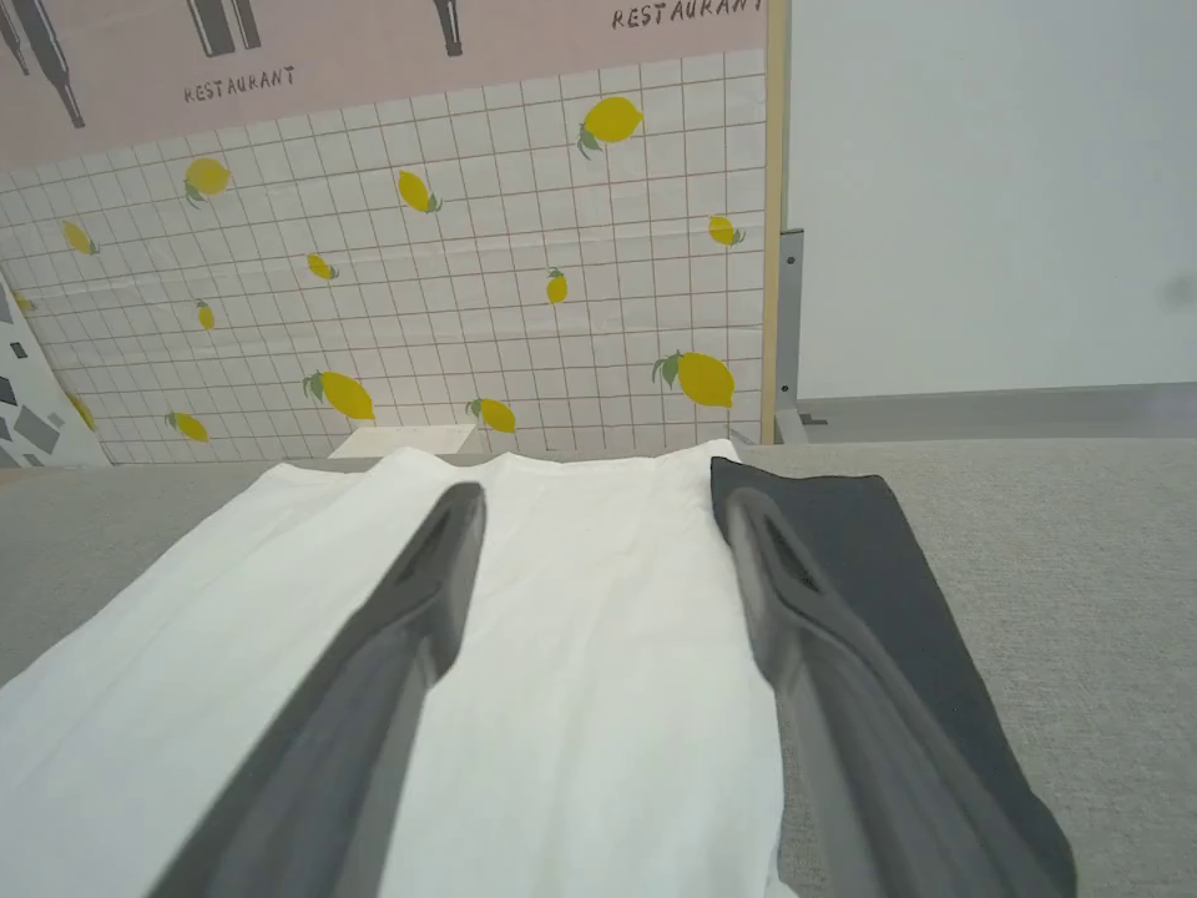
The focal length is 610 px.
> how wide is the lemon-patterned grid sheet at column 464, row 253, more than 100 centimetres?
No
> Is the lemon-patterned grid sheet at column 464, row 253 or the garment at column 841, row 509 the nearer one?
Of the garment at column 841, row 509 and the lemon-patterned grid sheet at column 464, row 253, the one nearer the lens is the garment.
